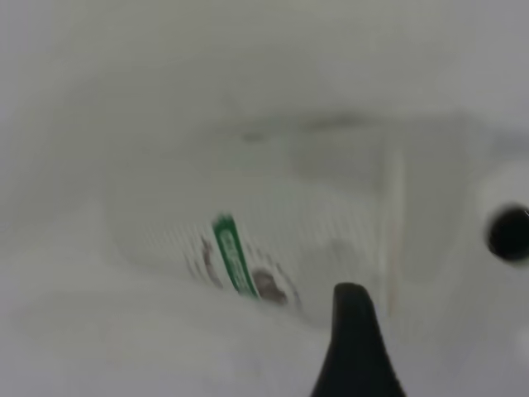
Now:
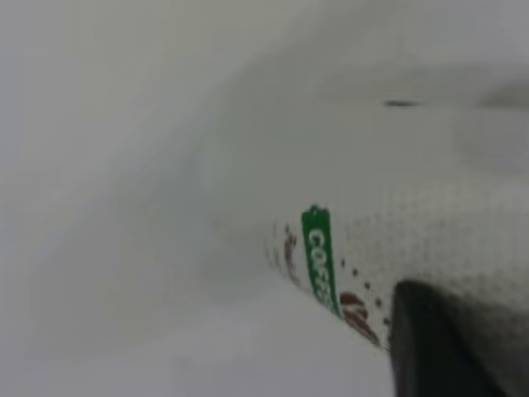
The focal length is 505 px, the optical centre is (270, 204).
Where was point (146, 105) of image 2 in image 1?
[21, 141]
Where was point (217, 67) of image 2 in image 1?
[89, 112]
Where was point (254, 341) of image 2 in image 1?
[127, 337]
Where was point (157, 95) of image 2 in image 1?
[32, 133]
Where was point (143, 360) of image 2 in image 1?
[20, 369]
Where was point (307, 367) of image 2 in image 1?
[174, 350]
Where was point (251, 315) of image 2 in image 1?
[125, 315]
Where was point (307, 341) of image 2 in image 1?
[173, 329]
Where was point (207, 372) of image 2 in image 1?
[84, 370]
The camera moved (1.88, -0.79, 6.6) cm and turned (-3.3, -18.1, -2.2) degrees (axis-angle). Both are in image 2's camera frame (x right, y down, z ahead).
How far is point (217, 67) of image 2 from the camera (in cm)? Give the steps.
Same point in image 1: (89, 112)
Lens distortion: small
Corrected for the turn = (89, 112) rotated by (3.3, 18.1, 2.2) degrees = (259, 84)
Parallax in x = 259 − 217 = 42 px
Pixels from centre = 259 − 270 = -11 px
Depth = (focal length × move right − pixels from centre × move ahead) ÷ parallax = (505 × 1.88 − (-11) × 6.6) ÷ 42 = (949.4 − (-72.6)) ÷ 42 = 1022 ÷ 42 = 24.3 cm
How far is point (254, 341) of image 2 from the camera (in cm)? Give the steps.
Same point in image 1: (127, 337)
Lens distortion: small
Corrected for the turn = (127, 337) rotated by (3.3, 18.1, 2.2) degrees = (287, 299)
Parallax in y = 299 − 341 = -42 px
Pixels from centre = 299 − 204 = 95 px
Depth = (focal length × move down − pixels from centre × move ahead) ÷ parallax = (505 × (-0.79) − 95 × 6.6) ÷ (-42) = (-398.95 − 627) ÷ (-42) = -1025.95 ÷ (-42) = 24.4 cm
